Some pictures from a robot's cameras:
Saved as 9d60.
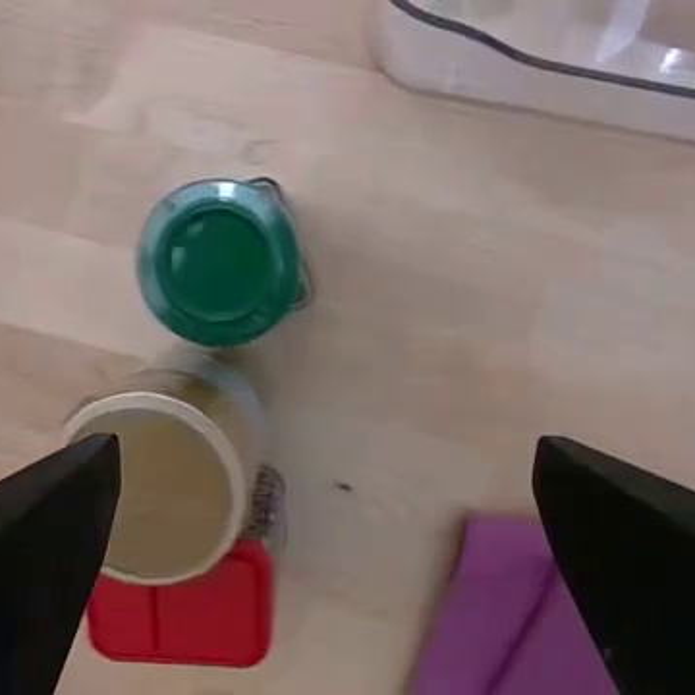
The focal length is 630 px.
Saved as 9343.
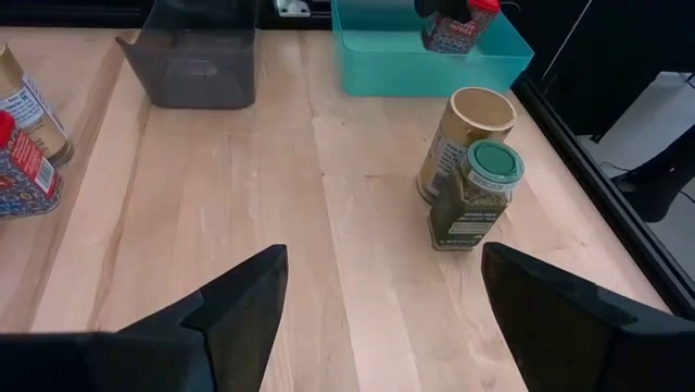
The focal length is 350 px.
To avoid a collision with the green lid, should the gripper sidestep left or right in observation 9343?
left

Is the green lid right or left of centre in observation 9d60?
left

